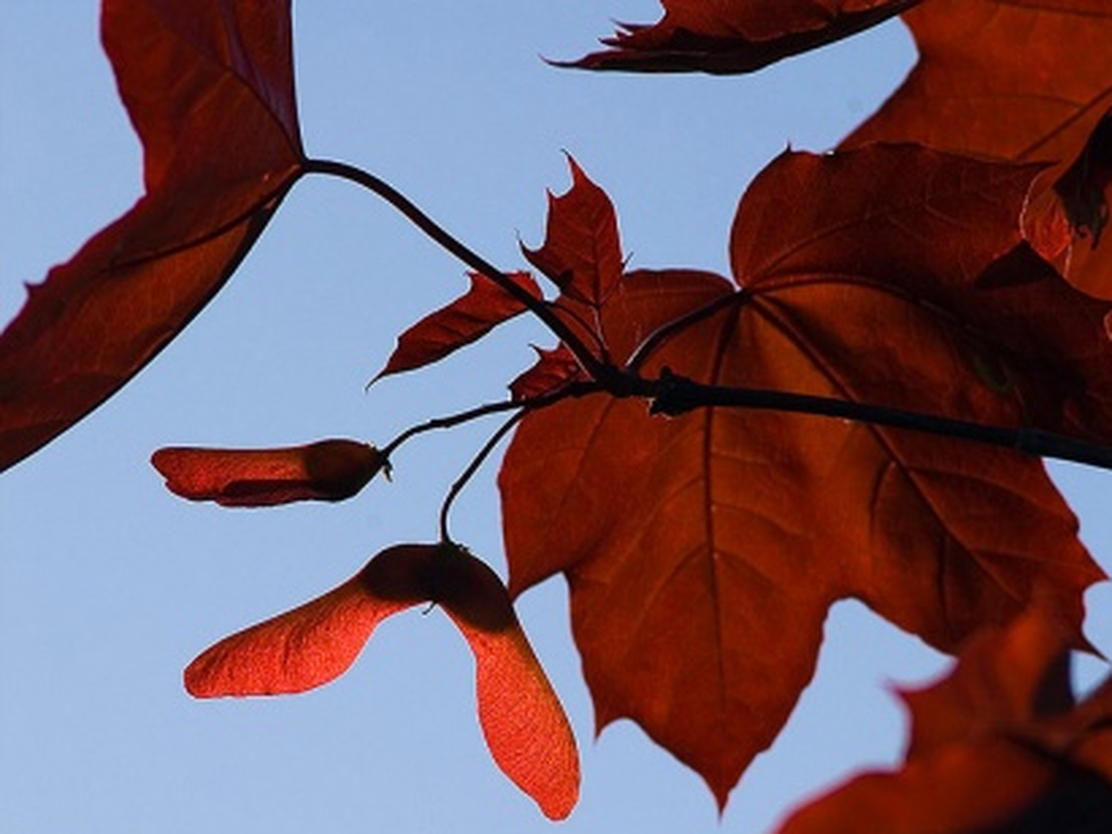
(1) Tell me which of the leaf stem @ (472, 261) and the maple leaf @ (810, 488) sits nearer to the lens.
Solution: The leaf stem is the nearer one.
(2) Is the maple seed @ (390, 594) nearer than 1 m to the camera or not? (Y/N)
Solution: Y.
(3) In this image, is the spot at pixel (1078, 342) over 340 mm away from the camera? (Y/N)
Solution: Y.
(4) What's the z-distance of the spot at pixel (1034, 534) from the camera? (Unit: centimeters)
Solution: Somewhere near 49.9 cm.
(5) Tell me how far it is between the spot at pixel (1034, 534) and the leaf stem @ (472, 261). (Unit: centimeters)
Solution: It's about 10.9 cm.
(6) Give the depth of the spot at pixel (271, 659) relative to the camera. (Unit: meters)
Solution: 0.472 m or so.
